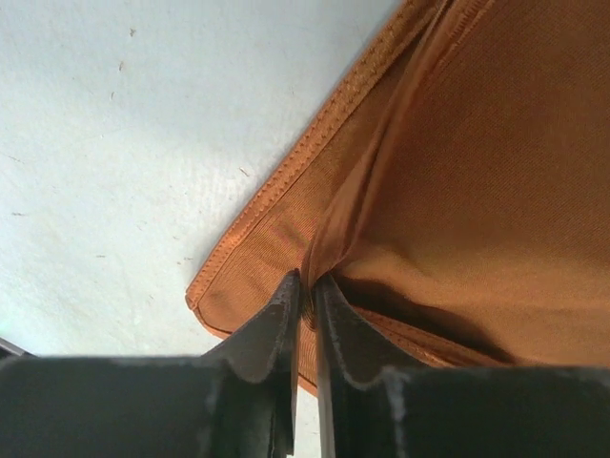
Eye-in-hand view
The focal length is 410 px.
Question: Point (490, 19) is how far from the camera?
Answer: ~9.4cm

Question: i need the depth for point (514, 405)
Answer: ~3.1cm

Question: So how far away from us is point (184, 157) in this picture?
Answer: ~16.4cm

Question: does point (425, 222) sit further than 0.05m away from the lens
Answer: yes

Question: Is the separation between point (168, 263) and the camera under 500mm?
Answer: yes

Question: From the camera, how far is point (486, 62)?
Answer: ~9.9cm

